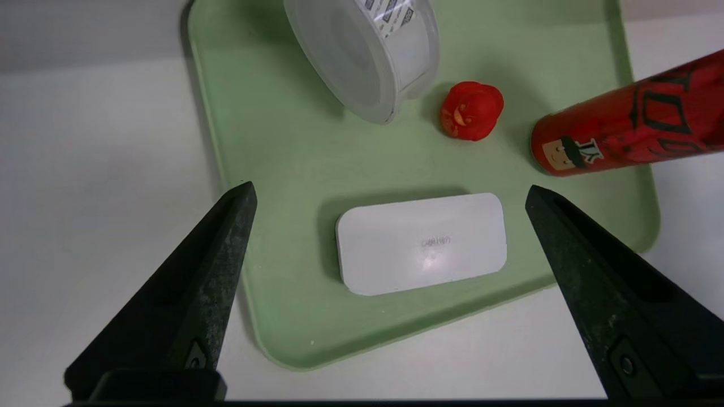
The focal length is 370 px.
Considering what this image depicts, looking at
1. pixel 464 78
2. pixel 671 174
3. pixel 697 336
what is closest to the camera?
pixel 697 336

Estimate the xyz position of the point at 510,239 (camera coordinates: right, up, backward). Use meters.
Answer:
(0.127, -0.029, -0.310)

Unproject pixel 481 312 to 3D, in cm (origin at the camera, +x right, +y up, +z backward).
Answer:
(10.0, -8.9, -30.2)

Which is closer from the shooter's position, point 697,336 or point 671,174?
point 697,336

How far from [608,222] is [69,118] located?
43.8cm

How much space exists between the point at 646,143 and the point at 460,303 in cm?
16.9

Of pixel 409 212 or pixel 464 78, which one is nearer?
pixel 409 212

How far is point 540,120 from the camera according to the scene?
12.61 inches

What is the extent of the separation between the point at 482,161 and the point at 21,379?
1.124ft

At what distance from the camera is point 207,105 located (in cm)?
23.7

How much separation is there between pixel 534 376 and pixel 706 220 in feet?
0.87

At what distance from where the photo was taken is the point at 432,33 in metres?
0.20

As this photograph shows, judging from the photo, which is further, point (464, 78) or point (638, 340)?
point (464, 78)

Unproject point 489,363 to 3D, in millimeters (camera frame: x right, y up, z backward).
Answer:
(106, -131, -301)

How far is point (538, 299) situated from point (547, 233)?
243mm

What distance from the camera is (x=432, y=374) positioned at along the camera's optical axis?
0.940 ft

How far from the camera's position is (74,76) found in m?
0.23

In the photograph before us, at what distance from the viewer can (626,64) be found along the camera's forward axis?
349 mm

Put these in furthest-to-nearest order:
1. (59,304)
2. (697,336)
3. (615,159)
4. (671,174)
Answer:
(671,174) > (615,159) > (59,304) > (697,336)

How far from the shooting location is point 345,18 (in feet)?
0.62

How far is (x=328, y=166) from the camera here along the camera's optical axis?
0.877 ft

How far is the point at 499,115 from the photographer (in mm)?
284

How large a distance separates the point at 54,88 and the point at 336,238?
0.20 metres
